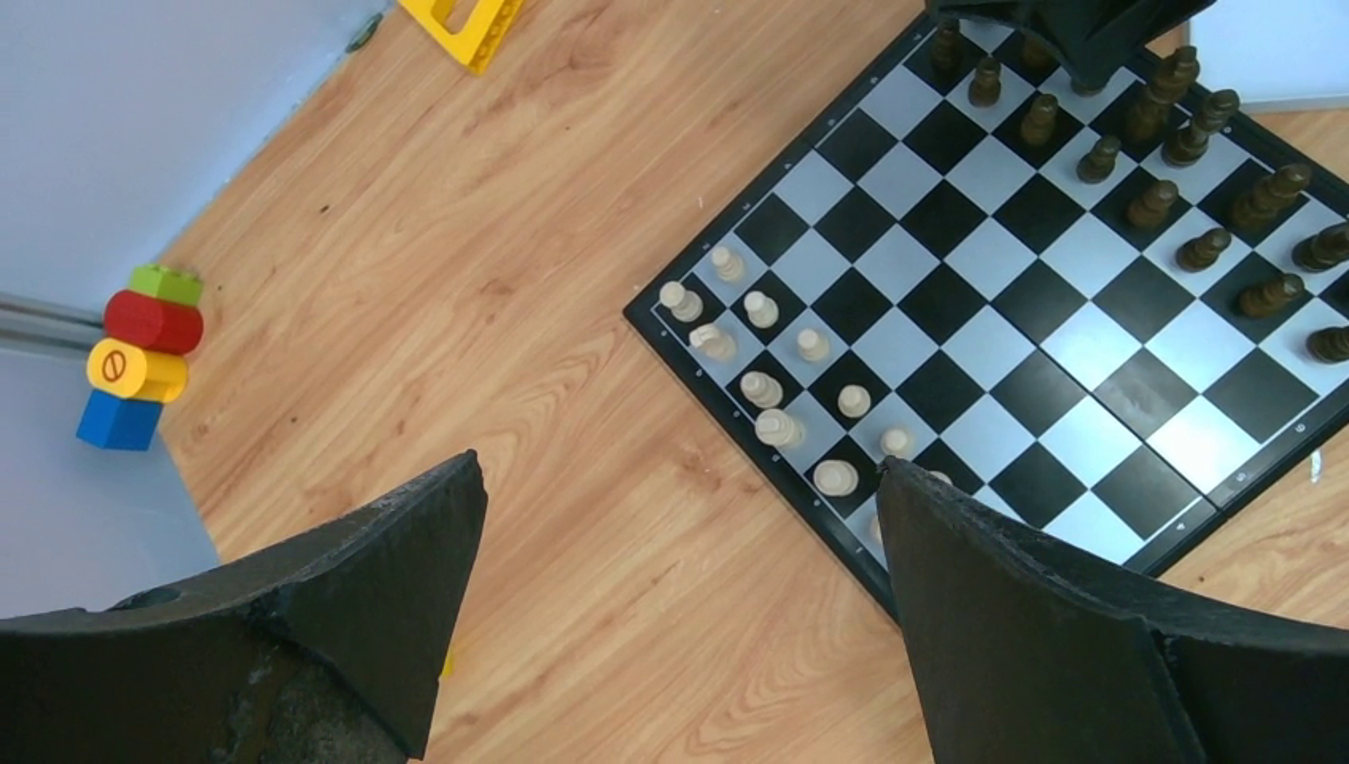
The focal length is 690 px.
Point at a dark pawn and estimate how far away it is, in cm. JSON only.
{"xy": [1098, 163], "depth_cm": 32.2}
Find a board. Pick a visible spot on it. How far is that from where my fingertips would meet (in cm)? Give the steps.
Where the fingertips would meet: at (680, 468), depth ≈ 14.9 cm
Board: at (1112, 406), depth ≈ 32.2 cm
Ahead = object depth - fingertip depth = 32.2 - 14.9 = 17.3 cm
Right of the fingertips ≈ 20.2 cm
Down from the fingertips ≈ -0.9 cm
Straight-line distance = sqrt(ahead^2 + right^2 + down^2) = sqrt(17.3^2 + 20.2^2 + (-0.9)^2) = 26.6 cm
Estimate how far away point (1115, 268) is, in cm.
32.9
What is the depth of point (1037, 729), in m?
0.082
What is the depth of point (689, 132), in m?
0.425
